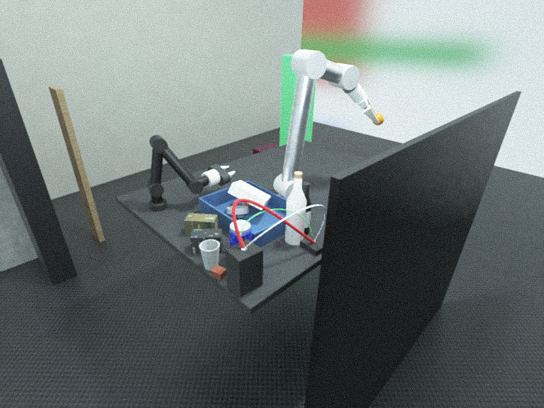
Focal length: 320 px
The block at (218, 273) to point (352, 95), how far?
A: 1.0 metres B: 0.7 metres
A
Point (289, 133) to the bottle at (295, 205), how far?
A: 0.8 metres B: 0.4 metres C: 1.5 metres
B
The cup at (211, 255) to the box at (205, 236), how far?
0.1 metres
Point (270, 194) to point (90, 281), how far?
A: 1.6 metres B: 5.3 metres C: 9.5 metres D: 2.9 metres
A
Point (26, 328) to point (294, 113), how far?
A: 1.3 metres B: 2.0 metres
B
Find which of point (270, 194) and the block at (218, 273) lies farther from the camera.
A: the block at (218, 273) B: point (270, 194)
B
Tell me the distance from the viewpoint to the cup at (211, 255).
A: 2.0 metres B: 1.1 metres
B
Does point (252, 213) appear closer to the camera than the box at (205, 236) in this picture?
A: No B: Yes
A
